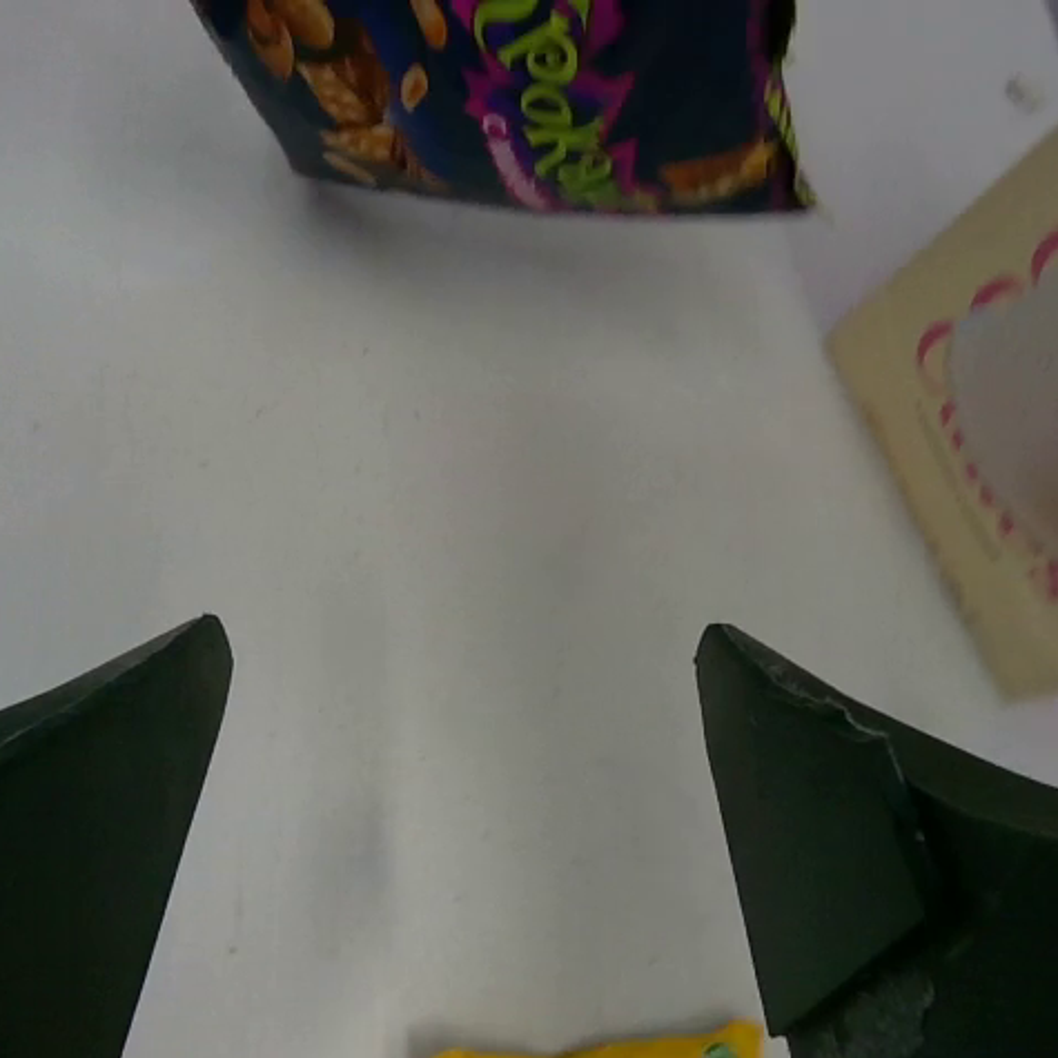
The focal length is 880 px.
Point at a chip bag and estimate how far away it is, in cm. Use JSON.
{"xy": [520, 101], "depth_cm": 28.9}
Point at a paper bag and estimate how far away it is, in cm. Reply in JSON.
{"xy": [1054, 446], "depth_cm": 35.2}
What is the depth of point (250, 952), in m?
0.299
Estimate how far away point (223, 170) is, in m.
0.401
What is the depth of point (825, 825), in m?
0.095
